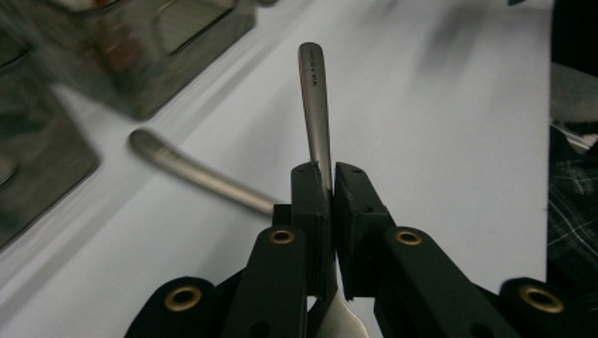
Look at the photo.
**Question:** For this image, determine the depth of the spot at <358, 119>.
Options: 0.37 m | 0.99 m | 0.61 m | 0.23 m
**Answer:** 0.23 m

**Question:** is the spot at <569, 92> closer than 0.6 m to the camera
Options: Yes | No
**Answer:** No

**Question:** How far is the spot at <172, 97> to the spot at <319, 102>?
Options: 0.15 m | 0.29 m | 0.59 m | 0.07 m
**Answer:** 0.15 m

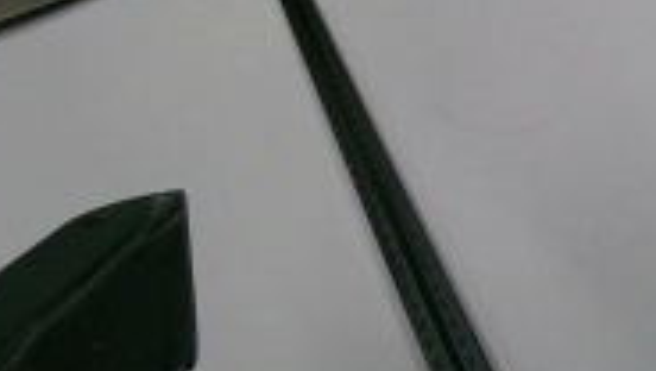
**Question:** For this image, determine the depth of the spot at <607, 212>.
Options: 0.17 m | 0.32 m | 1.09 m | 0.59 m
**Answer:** 0.17 m

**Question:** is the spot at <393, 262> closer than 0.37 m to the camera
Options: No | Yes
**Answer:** Yes

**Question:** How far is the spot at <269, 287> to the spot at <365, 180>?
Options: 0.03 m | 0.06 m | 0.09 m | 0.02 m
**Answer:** 0.03 m

